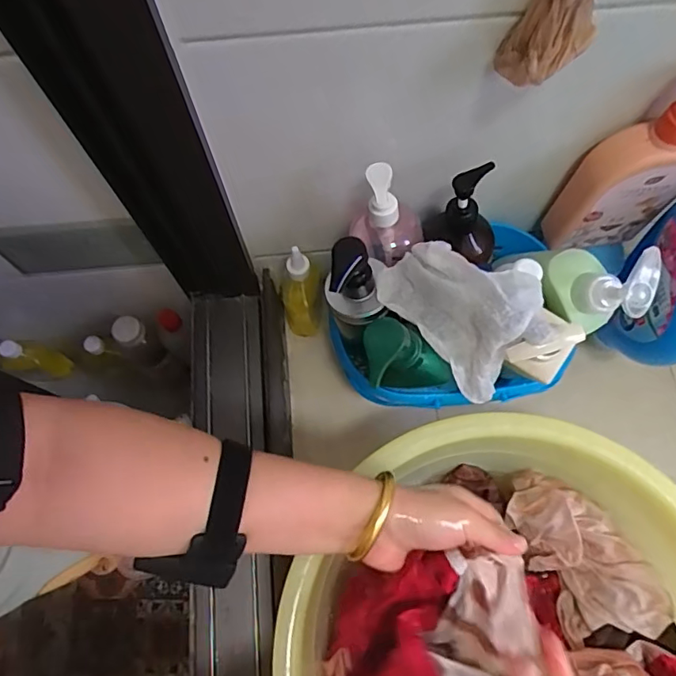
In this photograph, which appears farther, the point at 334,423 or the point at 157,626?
the point at 157,626

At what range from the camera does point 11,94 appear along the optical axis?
14.41 inches

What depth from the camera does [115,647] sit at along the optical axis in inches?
29.64

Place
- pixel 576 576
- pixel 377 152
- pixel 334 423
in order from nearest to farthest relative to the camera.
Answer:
pixel 377 152
pixel 576 576
pixel 334 423

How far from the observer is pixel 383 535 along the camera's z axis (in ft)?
1.15

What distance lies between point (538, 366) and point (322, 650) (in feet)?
1.05

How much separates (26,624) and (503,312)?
0.79m

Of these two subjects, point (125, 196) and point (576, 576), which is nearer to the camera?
point (125, 196)

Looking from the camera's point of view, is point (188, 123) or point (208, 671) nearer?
point (188, 123)

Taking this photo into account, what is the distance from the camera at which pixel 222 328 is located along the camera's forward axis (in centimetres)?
69.1

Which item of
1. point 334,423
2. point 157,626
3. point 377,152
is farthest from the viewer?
point 157,626

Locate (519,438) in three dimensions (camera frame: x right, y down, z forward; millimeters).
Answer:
(163, 90, 474)

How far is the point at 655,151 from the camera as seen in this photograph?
0.45 meters

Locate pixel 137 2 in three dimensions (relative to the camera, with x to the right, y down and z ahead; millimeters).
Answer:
(-108, -181, 284)

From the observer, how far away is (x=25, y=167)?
430mm

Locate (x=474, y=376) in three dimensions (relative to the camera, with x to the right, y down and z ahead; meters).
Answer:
(0.116, 0.033, 0.447)

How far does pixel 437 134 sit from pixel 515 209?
16.1cm

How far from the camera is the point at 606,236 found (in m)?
0.57

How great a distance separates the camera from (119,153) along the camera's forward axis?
1.326 ft

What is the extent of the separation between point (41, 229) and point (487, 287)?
16.93 inches

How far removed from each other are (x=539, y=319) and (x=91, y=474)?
32.0cm

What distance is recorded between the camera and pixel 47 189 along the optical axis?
0.46 meters

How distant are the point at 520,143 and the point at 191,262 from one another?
0.34 metres
